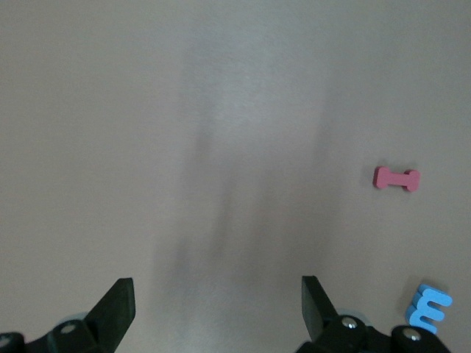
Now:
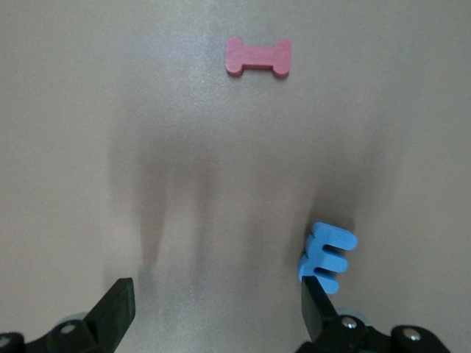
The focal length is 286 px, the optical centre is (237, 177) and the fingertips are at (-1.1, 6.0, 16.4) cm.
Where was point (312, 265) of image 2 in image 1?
[419, 314]
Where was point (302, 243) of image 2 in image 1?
[412, 297]
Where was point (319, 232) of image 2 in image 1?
[425, 291]
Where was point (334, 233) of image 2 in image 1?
[435, 293]
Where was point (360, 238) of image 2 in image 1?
[456, 300]
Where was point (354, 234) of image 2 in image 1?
[450, 296]
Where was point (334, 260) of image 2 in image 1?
[435, 312]
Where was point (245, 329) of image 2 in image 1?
out of view
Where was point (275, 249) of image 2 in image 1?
[390, 299]
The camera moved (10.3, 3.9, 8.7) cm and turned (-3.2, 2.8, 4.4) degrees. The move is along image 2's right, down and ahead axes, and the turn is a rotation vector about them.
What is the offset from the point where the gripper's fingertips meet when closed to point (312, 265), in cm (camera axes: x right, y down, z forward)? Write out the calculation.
Same point in image 1: (419, 314)
Lens distortion: small
With the camera's turn undone = (419, 314) rotated by (3.2, -2.8, -4.4) degrees = (405, 278)
Disparity in x = 405 - 312 = 93 px
Pixels from centre = 405 - 237 = 168 px
Depth = (focal length · move right - pixels from centre · move ahead) / disparity = (286 · 10.3 - 168 · 8.7) / 93 = (2945.8 - 1461.6) / 93 = 1484.2 / 93 = 16.0 cm
Right of the camera = (x - centre x) · depth / focal length = (312 - 237) · 16.0 / 286 = 4.2 cm
Down from the camera = (y - centre y) · depth / focal length = (265 - 177) · 16.0 / 286 = 4.9 cm
Offset = (right, down, depth) - fingertips = (4.2, 4.9, 16.0) - (-1.1, 6.0, 16.4) = (5.3, -1.1, -0.4) cm
Would closing now pinch that exact spot? no
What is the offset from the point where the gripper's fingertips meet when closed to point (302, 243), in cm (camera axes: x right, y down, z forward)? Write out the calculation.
Same point in image 1: (412, 297)
Lens distortion: small
With the camera's turn undone = (412, 297) rotated by (3.2, -2.8, -4.4) degrees = (398, 263)
Disparity in x = 398 - 302 = 96 px
Pixels from centre = 398 - 237 = 161 px
Depth = (focal length · move right - pixels from centre · move ahead) / disparity = (286 · 10.3 - 161 · 8.7) / 96 = (2945.8 - 1400.7) / 96 = 1545.1 / 96 = 16.1 cm
Right of the camera = (x - centre x) · depth / focal length = (302 - 237) · 16.1 / 286 = 3.7 cm
Down from the camera = (y - centre y) · depth / focal length = (243 - 177) · 16.1 / 286 = 3.7 cm
Offset = (right, down, depth) - fingertips = (3.7, 3.7, 16.1) - (-1.1, 6.0, 16.4) = (4.8, -2.3, -0.3) cm
Would closing now pinch that exact spot? no
